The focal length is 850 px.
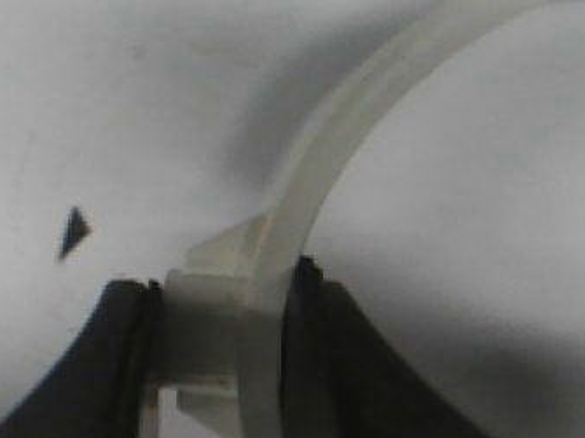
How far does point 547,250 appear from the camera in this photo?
0.163 metres

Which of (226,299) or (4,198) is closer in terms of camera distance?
(226,299)

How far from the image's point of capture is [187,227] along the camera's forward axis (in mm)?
157

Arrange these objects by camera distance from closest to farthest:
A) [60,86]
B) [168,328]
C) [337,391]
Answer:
[337,391]
[168,328]
[60,86]

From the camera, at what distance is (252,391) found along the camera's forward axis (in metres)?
0.129

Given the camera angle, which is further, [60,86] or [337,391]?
[60,86]

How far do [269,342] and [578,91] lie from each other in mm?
75

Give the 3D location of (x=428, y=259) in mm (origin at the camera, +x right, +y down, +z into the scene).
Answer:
(25, 7, 161)

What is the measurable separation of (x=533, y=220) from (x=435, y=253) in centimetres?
1.9

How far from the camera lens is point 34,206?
154mm

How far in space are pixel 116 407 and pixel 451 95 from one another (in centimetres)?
9.4

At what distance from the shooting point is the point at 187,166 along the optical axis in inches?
6.11

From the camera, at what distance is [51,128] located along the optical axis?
152mm

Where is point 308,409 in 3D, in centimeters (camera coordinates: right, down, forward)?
(0.2, 2.2, 10.4)

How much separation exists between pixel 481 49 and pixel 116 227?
0.074m

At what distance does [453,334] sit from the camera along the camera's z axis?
6.45 inches

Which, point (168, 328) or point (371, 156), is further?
point (371, 156)

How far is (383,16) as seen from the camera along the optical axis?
154 mm

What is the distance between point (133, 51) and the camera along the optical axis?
151mm

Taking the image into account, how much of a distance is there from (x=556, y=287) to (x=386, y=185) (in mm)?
36

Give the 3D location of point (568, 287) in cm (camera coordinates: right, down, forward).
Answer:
(5.0, 1.2, 16.4)

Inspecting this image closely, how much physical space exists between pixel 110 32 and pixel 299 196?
2.01 inches

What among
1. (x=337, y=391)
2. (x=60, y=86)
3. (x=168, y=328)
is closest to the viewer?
(x=337, y=391)
